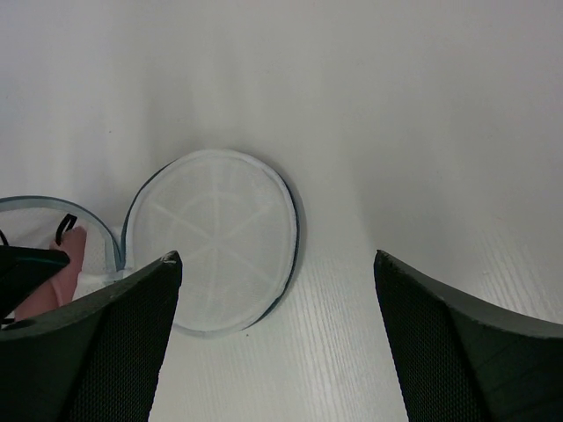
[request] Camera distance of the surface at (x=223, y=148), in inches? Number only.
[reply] 12.8
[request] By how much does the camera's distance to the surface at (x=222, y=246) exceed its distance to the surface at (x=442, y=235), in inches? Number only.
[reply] 3.0
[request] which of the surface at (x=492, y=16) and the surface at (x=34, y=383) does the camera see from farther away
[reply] surface at (x=492, y=16)
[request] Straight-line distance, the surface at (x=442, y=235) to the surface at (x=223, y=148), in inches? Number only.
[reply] 8.0
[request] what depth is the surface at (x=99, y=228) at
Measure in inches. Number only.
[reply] 11.4
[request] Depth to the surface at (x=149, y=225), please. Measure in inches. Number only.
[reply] 13.3
